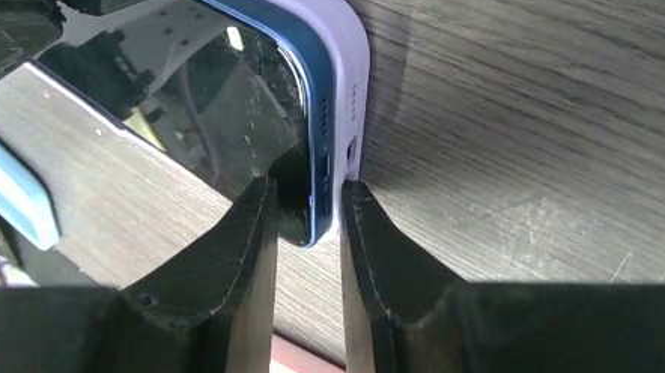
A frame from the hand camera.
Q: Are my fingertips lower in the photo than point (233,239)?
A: No.
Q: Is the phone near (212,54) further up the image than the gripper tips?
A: Yes.
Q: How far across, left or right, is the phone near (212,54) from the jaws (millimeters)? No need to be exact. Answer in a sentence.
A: My estimate is 22 mm left.
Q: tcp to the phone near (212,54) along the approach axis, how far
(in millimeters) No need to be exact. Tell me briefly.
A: Around 17 mm to go.
